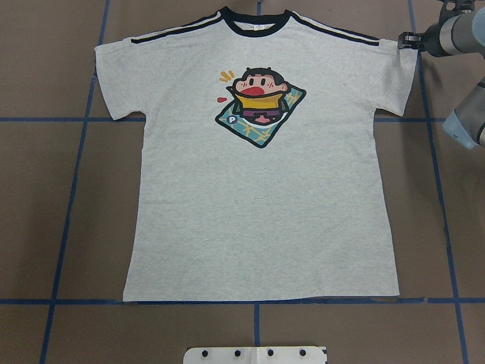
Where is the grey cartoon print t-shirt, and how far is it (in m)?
(260, 176), 0.845 m
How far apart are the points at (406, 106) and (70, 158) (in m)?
0.782
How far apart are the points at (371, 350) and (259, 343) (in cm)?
21.4
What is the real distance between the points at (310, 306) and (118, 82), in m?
0.673
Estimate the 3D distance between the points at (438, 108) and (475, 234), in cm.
29.8
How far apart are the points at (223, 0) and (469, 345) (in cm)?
97.4
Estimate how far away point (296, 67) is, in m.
0.946
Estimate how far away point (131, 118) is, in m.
0.894
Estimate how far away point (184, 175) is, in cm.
84.6
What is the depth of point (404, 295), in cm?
76.3
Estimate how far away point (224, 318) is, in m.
0.743
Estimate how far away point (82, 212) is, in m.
0.817
